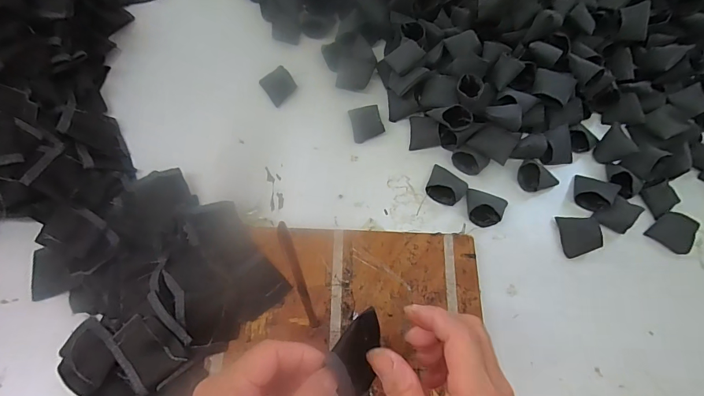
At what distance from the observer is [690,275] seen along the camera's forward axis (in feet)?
1.293

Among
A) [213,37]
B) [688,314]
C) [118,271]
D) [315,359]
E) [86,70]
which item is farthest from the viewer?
[213,37]

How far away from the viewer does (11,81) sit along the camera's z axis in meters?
0.365

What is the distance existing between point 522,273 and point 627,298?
0.107 metres

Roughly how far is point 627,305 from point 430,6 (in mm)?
393

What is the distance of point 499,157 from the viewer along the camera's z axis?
1.346 feet

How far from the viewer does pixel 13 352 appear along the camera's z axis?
1.069ft

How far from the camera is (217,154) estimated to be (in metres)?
0.416

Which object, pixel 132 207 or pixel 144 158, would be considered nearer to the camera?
pixel 132 207

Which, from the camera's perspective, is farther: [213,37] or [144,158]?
[213,37]

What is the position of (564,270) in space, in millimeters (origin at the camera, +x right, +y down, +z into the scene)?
(214, 73, 384)

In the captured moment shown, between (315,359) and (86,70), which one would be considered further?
(86,70)

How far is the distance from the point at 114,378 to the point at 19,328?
0.103 metres

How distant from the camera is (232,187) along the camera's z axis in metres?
0.394

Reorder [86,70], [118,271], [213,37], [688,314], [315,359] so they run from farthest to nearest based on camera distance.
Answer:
[213,37] → [86,70] → [688,314] → [118,271] → [315,359]

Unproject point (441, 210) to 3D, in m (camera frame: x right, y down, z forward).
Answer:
(0.094, 0.014, 0.401)

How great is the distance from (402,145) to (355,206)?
0.093m

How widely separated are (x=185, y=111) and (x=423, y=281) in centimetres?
32.7

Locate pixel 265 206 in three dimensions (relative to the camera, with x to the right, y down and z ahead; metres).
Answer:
(-0.089, 0.009, 0.389)

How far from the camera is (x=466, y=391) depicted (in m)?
0.201

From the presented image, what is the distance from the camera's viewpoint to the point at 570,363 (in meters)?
0.349

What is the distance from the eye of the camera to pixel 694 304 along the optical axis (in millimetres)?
381

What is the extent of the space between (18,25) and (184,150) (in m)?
0.185
